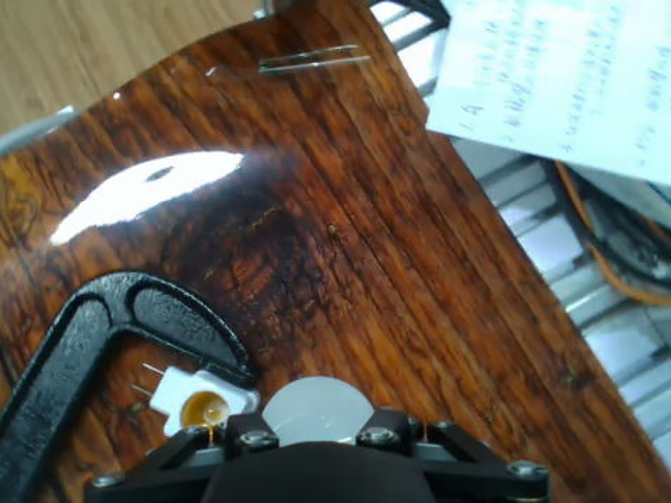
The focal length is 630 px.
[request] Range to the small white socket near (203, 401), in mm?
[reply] about 387 millimeters
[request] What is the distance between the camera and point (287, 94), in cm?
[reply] about 45.1 centimeters
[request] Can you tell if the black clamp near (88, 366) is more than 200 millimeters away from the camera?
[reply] yep
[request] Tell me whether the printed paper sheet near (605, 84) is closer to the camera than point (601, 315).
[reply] yep
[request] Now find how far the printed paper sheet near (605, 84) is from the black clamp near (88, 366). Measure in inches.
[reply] about 14.4 inches
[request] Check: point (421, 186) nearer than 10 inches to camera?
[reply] nope
